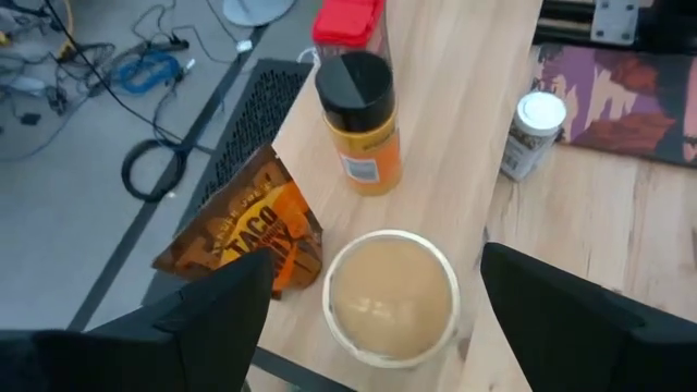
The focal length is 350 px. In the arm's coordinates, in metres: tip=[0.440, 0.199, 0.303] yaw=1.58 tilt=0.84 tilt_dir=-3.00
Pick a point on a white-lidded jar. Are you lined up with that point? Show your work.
White-lidded jar: at (389, 294)
Where the gripper would land if it went straight down: (392, 294)
Error right in the image ~ -0.001 m
Error up in the image ~ -0.001 m
Image right, in the arm's axes = (cos(yaw), sin(yaw)) = (cos(1.58), sin(1.58)) = (-0.009, 1.000)
Image up, in the arm's axes = (-sin(yaw), cos(yaw)) = (-1.000, -0.009)
Move = error right * image right + error up * image up = -0.001 * (-0.009, 1.000) + (-0.001) * (-1.000, -0.009) = (0.001, -0.001) m
New position = tip + move = (0.440, 0.199) + (0.001, -0.001) = (0.441, 0.198) m
Length of the move = sqrt(0.001**2 + (-0.001)**2) = 0.001 m
Lined up (within 0.02 m)? 0.001 < 0.02, so yes
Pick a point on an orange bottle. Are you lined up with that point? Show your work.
Orange bottle: at (359, 124)
Where the gripper would land if it went straight down: (392, 294)
Error right in the image ~ -0.013 m
Error up in the image ~ 0.098 m
Image right, in the arm's axes = (cos(yaw), sin(yaw)) = (cos(1.58), sin(1.58)) = (-0.009, 1.000)
Image up, in the arm's axes = (-sin(yaw), cos(yaw)) = (-1.000, -0.009)
Move = error right * image right + error up * image up = -0.013 * (-0.009, 1.000) + 0.098 * (-1.000, -0.009) = (-0.098, -0.014) m
New position = tip + move = (0.440, 0.199) + (-0.098, -0.014) = (0.342, 0.185) m
Length of the move = sqrt((-0.098)**2 + (-0.014)**2) = 0.099 m
Lined up (within 0.02 m)? 0.099 >= 0.02, so no
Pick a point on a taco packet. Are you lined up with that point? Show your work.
Taco packet: at (245, 228)
Where the gripper would land if it went straight down: (392, 294)
Error right in the image ~ -0.083 m
Error up in the image ~ 0.045 m
Image right, in the arm's axes = (cos(yaw), sin(yaw)) = (cos(1.58), sin(1.58)) = (-0.009, 1.000)
Image up, in the arm's axes = (-sin(yaw), cos(yaw)) = (-1.000, -0.009)
Move = error right * image right + error up * image up = -0.083 * (-0.009, 1.000) + 0.045 * (-1.000, -0.009) = (-0.044, -0.083) m
New position = tip + move = (0.440, 0.199) + (-0.044, -0.083) = (0.396, 0.116) m
Length of the move = sqrt((-0.044)**2 + (-0.083)**2) = 0.094 m
Lined up (within 0.02 m)? 0.094 >= 0.02, so no
